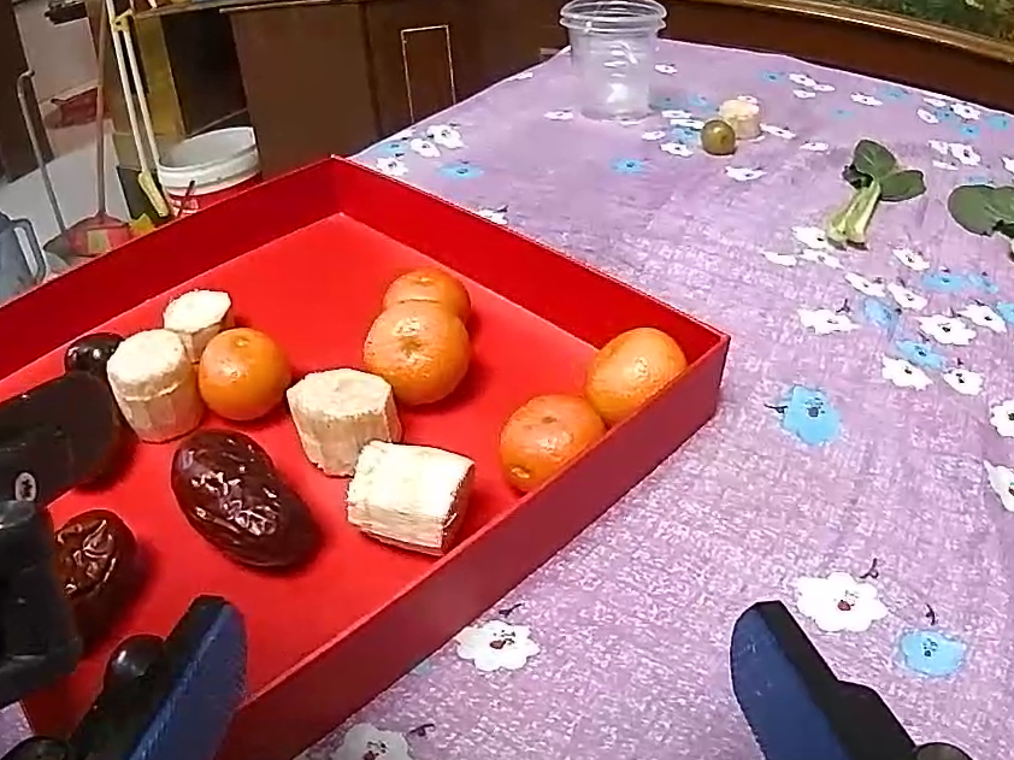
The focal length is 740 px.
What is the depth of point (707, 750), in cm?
16.3
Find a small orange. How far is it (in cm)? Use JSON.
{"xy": [420, 345], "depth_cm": 24.8}
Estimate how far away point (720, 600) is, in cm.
19.8
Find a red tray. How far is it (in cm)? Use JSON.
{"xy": [306, 252], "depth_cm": 35.2}
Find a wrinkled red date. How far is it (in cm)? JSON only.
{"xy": [227, 481], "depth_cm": 20.3}
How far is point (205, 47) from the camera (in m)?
1.907
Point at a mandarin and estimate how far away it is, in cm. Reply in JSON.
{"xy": [547, 431], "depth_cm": 21.6}
